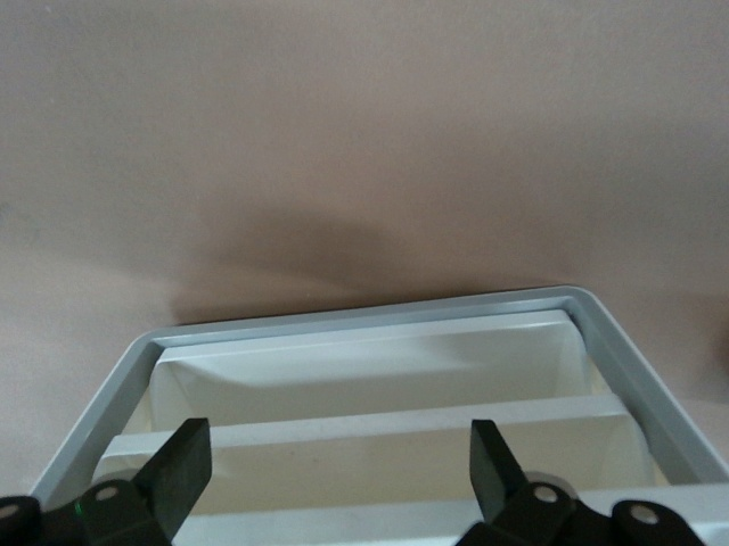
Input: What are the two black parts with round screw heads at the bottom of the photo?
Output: The gripper's fingers
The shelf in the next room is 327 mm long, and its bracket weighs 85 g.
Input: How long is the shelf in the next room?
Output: 327 mm
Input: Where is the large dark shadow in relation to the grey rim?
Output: The shadow is on the plain beige-brown surface, just beyond the far edge of the grey rim.
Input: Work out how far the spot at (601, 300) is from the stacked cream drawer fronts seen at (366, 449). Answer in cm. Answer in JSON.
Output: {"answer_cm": 17.3}
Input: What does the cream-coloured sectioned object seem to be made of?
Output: Plastic
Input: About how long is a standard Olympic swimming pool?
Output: 50 metres
